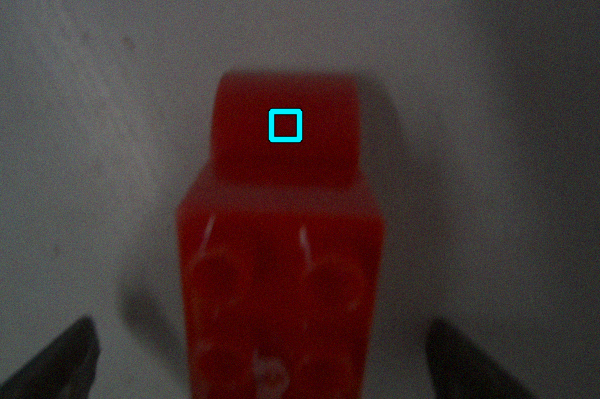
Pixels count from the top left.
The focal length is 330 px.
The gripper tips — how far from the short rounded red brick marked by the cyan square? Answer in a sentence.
The short rounded red brick marked by the cyan square sits 62 mm from the gripper's fingertips.
